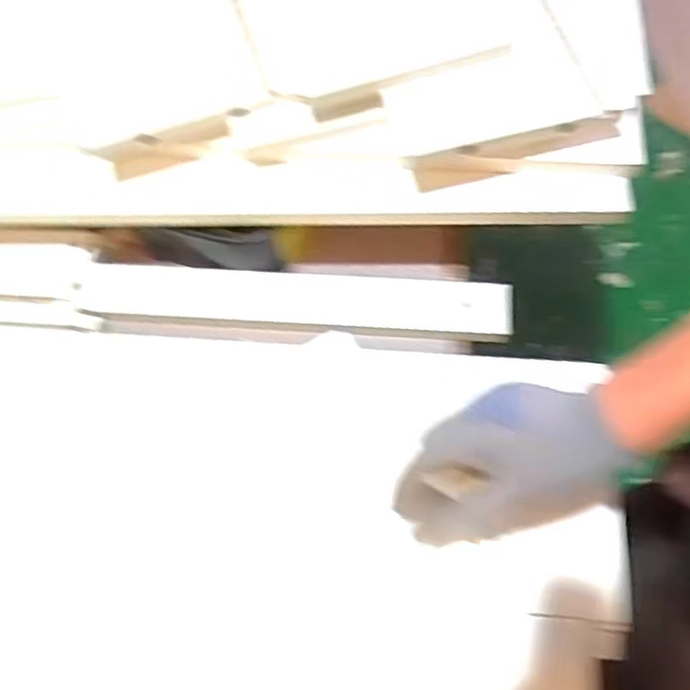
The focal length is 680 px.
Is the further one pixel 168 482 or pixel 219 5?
pixel 219 5

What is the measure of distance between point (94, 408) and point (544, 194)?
1.381 feet

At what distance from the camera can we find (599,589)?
0.457 metres

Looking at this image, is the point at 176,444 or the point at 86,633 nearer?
the point at 86,633

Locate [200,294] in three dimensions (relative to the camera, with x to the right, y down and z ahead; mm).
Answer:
(-132, -47, 625)

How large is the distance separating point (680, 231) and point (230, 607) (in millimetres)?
1457

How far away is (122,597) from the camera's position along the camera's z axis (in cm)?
53.2

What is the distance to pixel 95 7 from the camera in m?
0.803

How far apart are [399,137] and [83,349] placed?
0.326 m

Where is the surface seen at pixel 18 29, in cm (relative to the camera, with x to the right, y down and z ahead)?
(-43.4, -41.9, 90.6)

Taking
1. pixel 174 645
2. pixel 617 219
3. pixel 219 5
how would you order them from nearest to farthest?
pixel 174 645, pixel 617 219, pixel 219 5

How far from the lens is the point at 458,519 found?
17.15 inches

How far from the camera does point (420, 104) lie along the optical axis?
1.816 feet

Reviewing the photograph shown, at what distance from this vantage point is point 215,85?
630mm

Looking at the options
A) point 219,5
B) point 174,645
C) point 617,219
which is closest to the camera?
point 174,645

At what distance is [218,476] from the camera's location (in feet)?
1.849

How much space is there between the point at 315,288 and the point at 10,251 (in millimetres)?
286

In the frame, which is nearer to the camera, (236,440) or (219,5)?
(236,440)

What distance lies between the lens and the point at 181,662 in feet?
1.666

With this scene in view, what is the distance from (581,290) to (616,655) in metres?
1.168

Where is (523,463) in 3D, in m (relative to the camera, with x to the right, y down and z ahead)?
(0.107, 0.071, 0.410)

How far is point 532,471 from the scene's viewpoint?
0.413 m

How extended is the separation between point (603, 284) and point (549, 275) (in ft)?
0.430
